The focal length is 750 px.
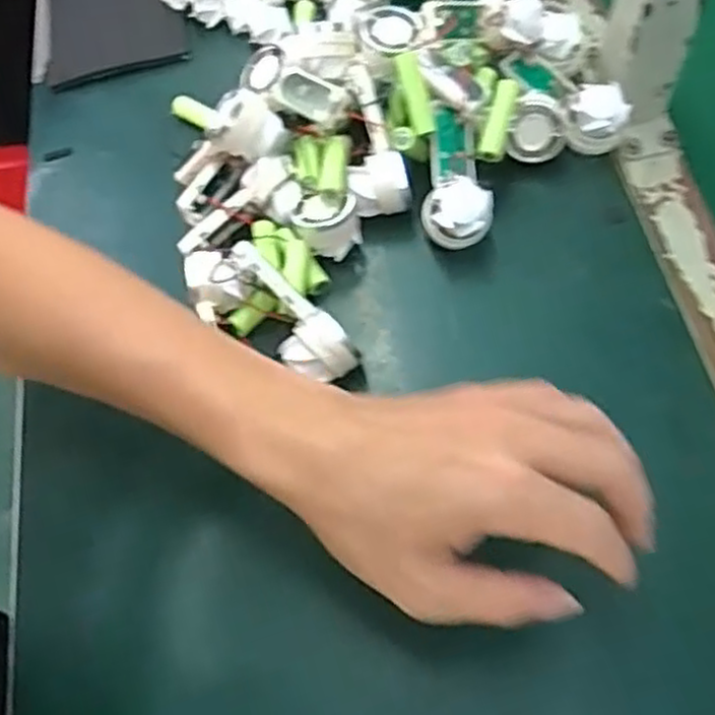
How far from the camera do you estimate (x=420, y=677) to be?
0.367m

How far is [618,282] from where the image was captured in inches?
18.01

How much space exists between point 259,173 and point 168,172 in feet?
0.360

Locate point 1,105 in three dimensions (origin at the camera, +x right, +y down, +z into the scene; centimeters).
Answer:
(-46.3, -32.8, 97.0)

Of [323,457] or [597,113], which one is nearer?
[323,457]

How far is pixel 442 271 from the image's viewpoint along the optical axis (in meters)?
0.477

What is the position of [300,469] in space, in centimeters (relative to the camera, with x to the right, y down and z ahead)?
(-2.3, 4.5, 30.0)

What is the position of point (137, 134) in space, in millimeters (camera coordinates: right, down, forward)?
(-164, -166, 557)

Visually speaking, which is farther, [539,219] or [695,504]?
[539,219]

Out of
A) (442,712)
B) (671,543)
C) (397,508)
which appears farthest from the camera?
(671,543)

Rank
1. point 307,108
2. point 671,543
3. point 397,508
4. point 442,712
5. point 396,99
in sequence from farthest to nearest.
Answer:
point 396,99, point 307,108, point 671,543, point 442,712, point 397,508

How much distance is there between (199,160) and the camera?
490 mm

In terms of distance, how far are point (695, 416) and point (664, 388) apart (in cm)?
2.2

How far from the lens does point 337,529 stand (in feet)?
0.976

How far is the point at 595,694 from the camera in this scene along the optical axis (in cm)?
35.5

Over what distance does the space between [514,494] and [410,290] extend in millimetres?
218

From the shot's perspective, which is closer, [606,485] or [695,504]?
[606,485]

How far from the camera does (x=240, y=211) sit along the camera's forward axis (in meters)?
0.478

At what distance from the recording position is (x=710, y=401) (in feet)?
1.369

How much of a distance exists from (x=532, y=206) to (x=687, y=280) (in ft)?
0.349

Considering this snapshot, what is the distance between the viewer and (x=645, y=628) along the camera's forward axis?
0.374 metres

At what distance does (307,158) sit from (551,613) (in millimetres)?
311

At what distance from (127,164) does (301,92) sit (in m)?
0.157
